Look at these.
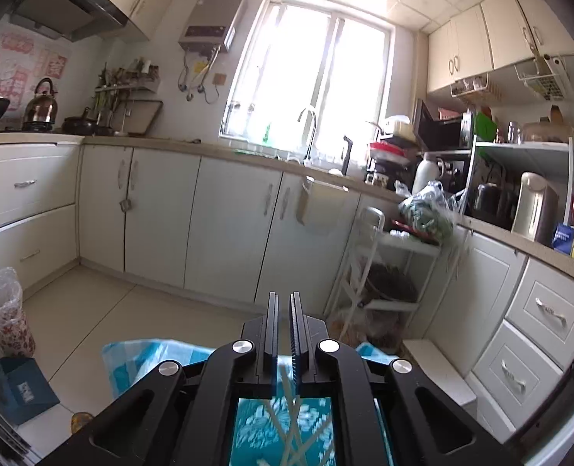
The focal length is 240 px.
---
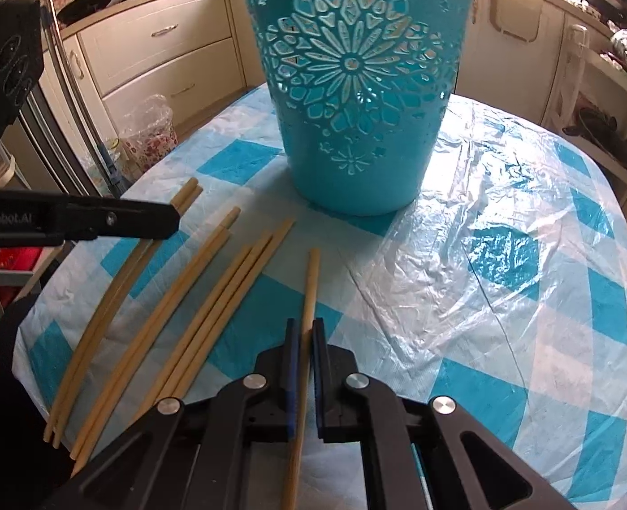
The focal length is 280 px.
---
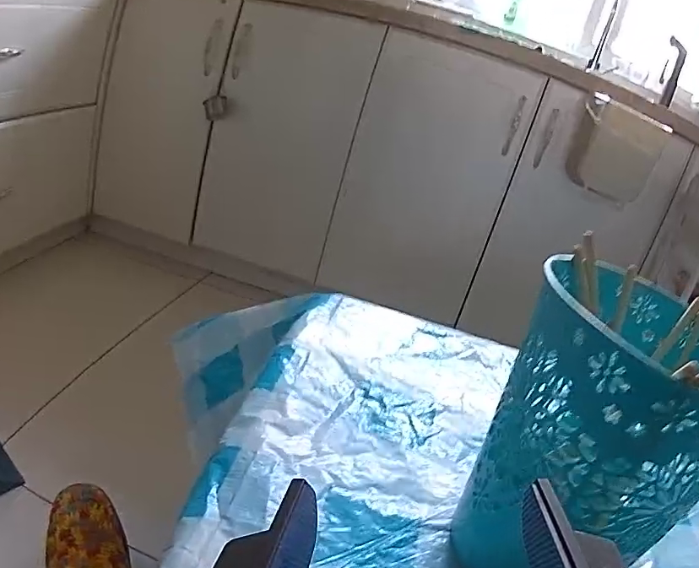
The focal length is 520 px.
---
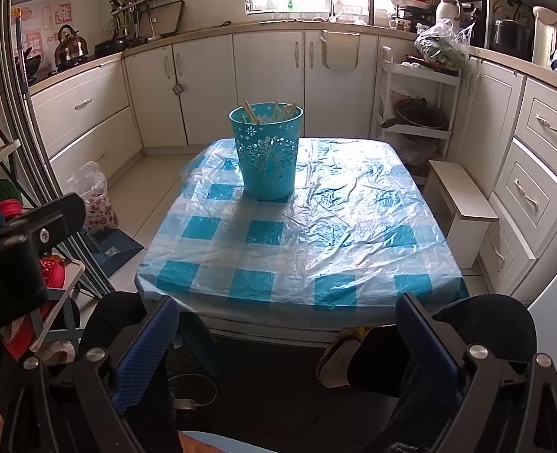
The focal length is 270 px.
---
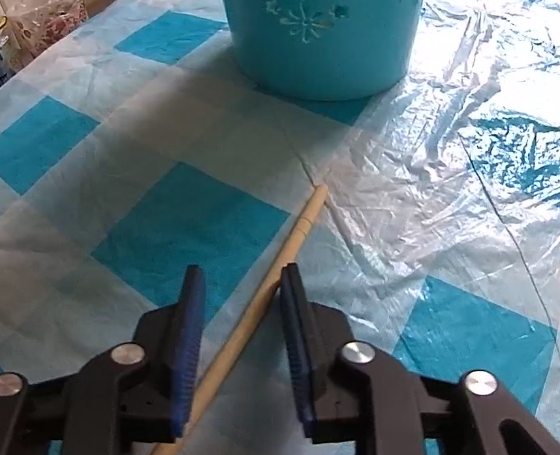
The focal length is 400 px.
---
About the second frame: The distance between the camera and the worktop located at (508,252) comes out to 14.7 centimetres.
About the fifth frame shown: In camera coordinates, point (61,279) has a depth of 13.3 centimetres.
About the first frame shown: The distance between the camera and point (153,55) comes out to 118.1 centimetres.
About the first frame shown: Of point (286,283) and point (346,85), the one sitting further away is point (346,85).
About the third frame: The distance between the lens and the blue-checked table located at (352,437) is 31.3 centimetres.
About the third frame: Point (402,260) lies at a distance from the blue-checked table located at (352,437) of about 95.1 centimetres.
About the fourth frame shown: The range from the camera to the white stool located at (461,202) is 74.4 centimetres.
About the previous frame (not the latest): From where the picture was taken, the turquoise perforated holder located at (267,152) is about 42.5 centimetres away.
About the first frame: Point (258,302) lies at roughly 115.3 centimetres from the camera.
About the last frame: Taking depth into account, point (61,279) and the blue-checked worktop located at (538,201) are 19.2 centimetres apart.
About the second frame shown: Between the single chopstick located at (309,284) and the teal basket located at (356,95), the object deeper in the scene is the single chopstick.
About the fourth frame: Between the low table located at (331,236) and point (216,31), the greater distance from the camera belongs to point (216,31).
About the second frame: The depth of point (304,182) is 17.2 centimetres.
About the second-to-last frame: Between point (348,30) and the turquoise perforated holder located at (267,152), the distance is 105.9 centimetres.
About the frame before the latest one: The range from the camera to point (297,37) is 106.7 centimetres.
